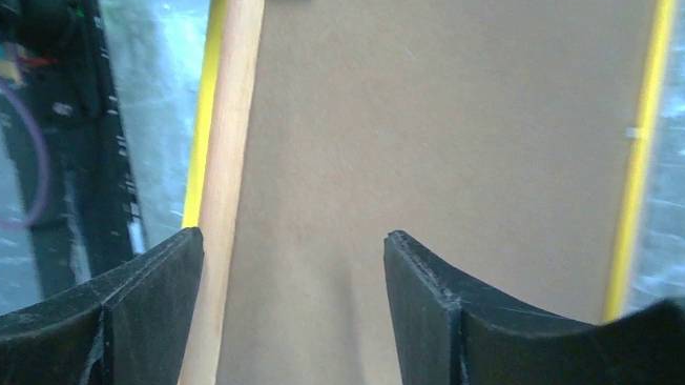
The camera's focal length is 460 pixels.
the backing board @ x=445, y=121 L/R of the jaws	right
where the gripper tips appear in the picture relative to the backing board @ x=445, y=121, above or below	below
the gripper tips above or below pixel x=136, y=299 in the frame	above
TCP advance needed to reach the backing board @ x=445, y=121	8.4 centimeters
